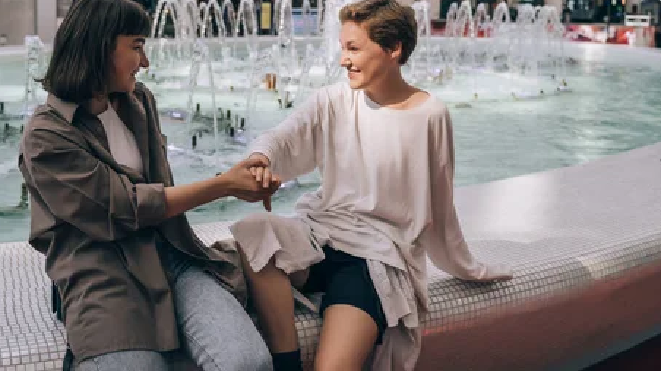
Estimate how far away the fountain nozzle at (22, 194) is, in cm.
470.7
